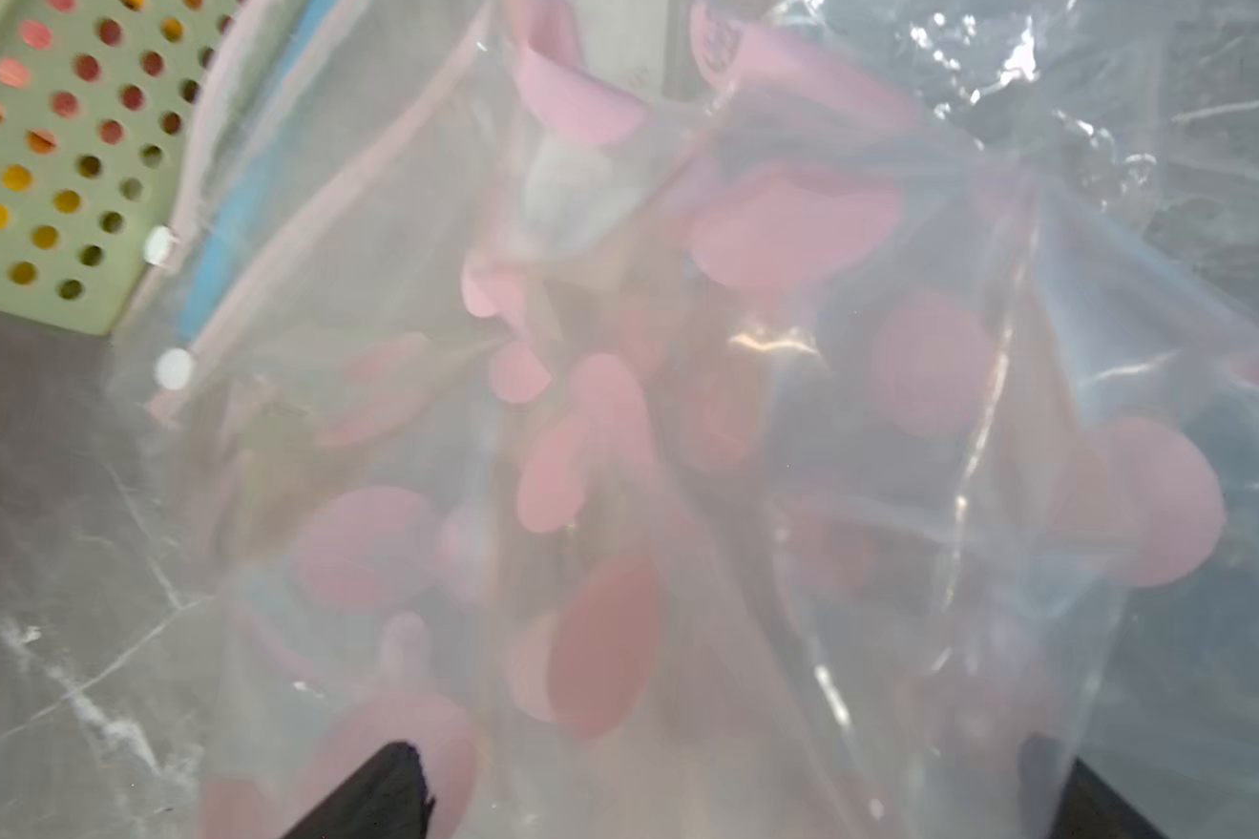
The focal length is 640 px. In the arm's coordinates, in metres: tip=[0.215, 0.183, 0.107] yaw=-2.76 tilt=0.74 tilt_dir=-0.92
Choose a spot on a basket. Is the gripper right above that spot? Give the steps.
Basket: at (18, 196)
Where the gripper would land: (803, 682)
Gap right in the picture ≈ -0.270 m
Gap up in the picture ≈ 0.148 m
Picture right, in the arm's axes = (cos(yaw), sin(yaw)) = (cos(-2.76), sin(-2.76)) = (-0.928, -0.372)
Picture up, in the arm's axes = (-sin(yaw), cos(yaw)) = (0.372, -0.928)
Move = gap right · picture right + gap up · picture up = -0.270 · (-0.928, -0.372) + 0.148 · (0.372, -0.928) = (0.306, -0.037) m
New position = tip + move = (0.215, 0.183) + (0.306, -0.037) = (0.521, 0.146) m
Distance to move = √(0.306² + (-0.037)²) = 0.308 m
Lined up (within 0.02 m)? 0.308 ≥ 0.02, so no
